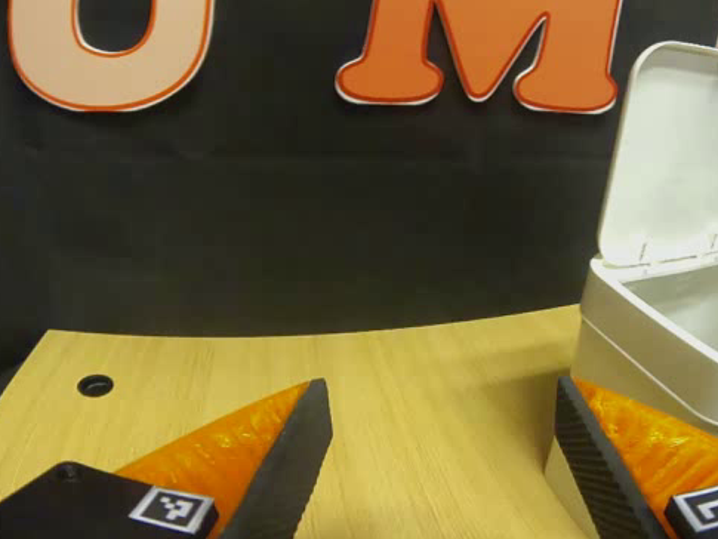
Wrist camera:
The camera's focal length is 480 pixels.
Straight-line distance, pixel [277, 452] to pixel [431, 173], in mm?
485 millimetres
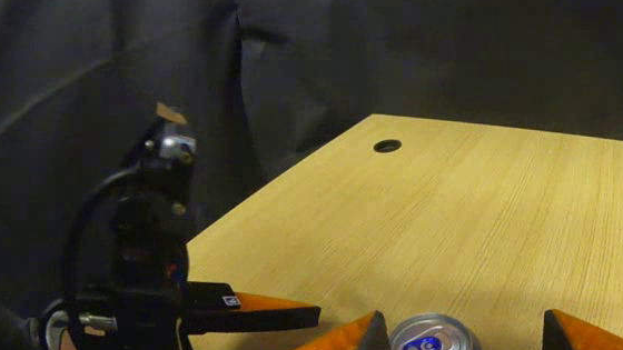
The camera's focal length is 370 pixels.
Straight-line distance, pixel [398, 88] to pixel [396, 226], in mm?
407 millimetres
